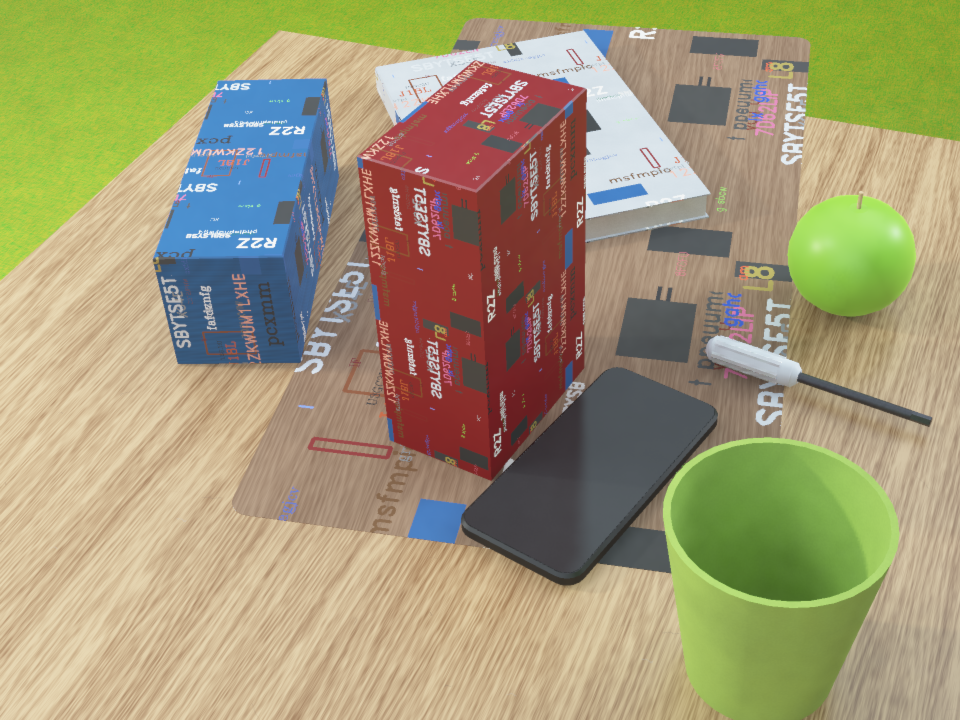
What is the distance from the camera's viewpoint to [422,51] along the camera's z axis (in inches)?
96.26

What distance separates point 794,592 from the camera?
609mm

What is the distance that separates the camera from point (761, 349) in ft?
2.434

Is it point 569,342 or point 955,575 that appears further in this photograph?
point 569,342

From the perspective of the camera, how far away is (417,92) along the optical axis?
0.965 meters

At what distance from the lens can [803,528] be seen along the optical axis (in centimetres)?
59.0

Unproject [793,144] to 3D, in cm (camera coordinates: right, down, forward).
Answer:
(21.1, -14.5, 92.6)

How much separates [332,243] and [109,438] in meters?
0.202

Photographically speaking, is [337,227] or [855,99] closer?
[337,227]

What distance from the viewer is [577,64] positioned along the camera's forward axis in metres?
0.986

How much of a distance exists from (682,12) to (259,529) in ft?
6.683

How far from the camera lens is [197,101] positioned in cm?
234.1

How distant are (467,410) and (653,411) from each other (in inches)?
4.22

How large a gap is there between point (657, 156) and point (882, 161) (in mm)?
152

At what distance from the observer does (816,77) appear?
2.315m

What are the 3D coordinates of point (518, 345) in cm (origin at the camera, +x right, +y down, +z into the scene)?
(1.9, -0.7, 66.9)

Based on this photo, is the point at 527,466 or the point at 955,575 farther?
the point at 527,466

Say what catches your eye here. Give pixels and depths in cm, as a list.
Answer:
- phone [589, 475]: 68.2 cm
- cup [779, 551]: 60.2 cm
